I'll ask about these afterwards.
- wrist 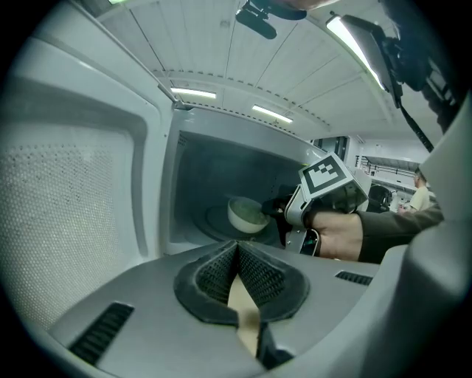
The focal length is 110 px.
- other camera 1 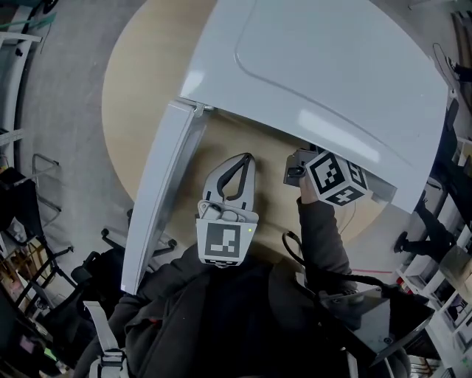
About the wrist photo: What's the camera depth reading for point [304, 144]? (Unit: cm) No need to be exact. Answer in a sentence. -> The distance from the camera to point [304, 144] is 16 cm.
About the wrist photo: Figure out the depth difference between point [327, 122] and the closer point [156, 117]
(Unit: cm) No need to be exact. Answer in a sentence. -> From the camera, point [327, 122] is more distant than point [156, 117] by 247 cm.
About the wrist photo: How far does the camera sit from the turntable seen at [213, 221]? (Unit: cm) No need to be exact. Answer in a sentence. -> The distance from the camera to the turntable seen at [213, 221] is 28 cm.
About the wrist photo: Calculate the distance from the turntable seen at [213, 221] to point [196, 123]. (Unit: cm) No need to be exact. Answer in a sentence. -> Going straight from the turntable seen at [213, 221] to point [196, 123] covers 23 cm.
